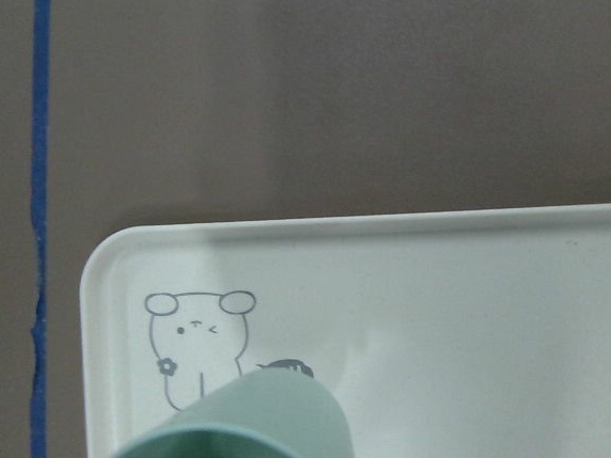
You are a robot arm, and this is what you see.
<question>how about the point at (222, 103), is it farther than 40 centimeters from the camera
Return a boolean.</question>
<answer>False</answer>
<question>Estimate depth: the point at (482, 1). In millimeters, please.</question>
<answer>I'd estimate 238 millimeters.</answer>
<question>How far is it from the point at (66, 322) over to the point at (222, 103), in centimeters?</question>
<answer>Roughly 14.9 centimeters in a straight line.</answer>
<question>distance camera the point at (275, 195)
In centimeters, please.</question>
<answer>The point at (275, 195) sits about 25.6 centimeters away.</answer>
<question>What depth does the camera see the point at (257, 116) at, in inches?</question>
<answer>10.1 inches, roughly.</answer>
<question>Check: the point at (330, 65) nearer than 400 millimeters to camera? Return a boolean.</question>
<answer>True</answer>
